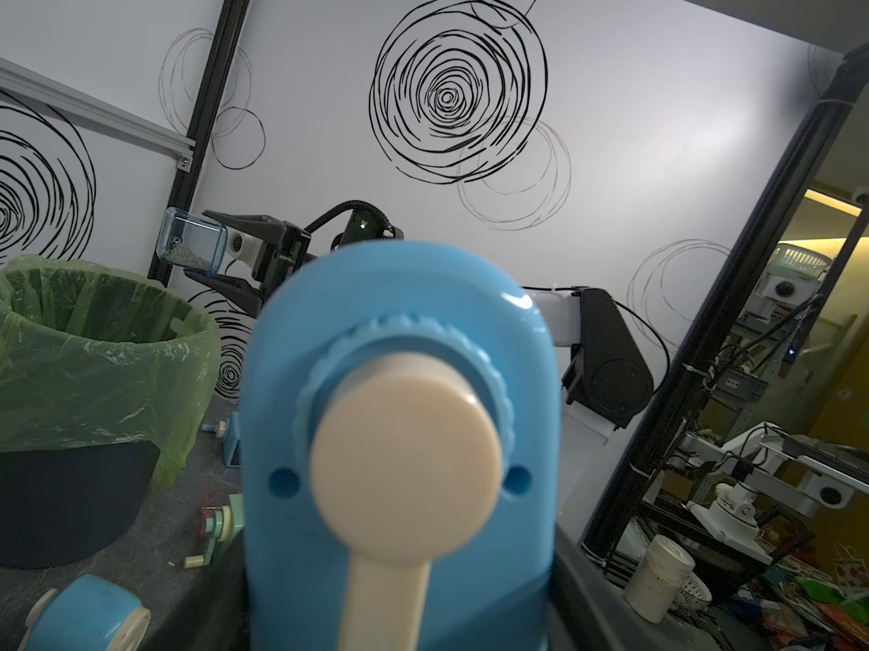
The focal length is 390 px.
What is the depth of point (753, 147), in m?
0.650
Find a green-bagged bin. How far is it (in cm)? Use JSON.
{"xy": [58, 355], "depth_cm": 32.4}
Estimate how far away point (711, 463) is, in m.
0.651
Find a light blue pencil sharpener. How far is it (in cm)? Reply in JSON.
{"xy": [402, 394], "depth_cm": 5.6}
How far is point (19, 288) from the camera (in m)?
0.398
